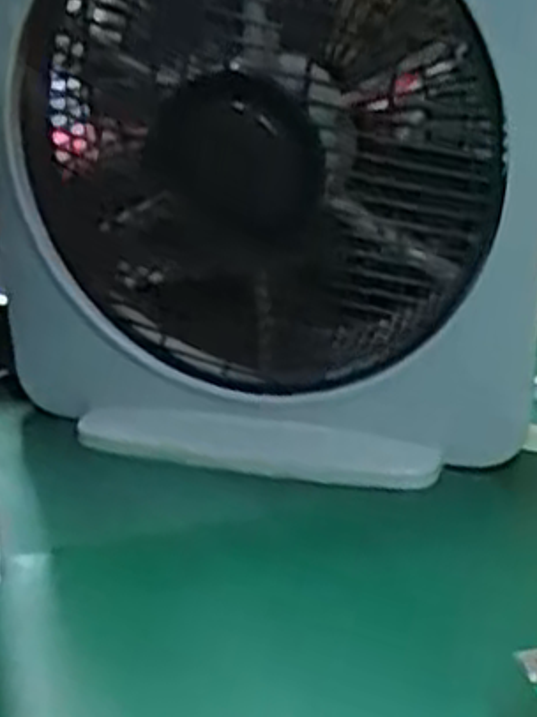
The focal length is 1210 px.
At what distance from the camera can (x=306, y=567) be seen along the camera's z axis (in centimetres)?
70.3

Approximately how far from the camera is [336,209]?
74.7 cm

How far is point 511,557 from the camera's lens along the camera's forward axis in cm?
72.0

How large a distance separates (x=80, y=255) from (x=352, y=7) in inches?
9.72

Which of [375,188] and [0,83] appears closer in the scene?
[375,188]

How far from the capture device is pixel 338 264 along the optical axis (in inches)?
31.09

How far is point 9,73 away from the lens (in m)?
0.808

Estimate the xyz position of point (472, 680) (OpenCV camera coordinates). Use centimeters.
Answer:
(10.4, 16.4, 60.0)

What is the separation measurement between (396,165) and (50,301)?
10.41 inches

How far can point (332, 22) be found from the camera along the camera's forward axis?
2.356 ft

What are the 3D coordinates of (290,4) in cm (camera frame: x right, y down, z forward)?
(1.3, -20.0, 71.7)

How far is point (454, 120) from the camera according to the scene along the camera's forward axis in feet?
2.344

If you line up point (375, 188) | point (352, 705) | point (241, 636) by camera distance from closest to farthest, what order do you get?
1. point (352, 705)
2. point (241, 636)
3. point (375, 188)

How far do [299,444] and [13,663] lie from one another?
9.68 inches

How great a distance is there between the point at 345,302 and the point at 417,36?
0.183m

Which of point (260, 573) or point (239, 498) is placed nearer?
point (260, 573)

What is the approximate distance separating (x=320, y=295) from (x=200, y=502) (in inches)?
6.46

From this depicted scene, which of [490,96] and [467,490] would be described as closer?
[490,96]

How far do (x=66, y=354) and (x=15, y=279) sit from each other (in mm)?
63

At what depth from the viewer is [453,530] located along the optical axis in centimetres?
75.2

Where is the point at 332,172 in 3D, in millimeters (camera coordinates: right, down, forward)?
(38, -108, 723)

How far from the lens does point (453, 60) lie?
0.692 meters

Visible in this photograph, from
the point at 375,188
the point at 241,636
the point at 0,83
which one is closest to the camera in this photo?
the point at 241,636
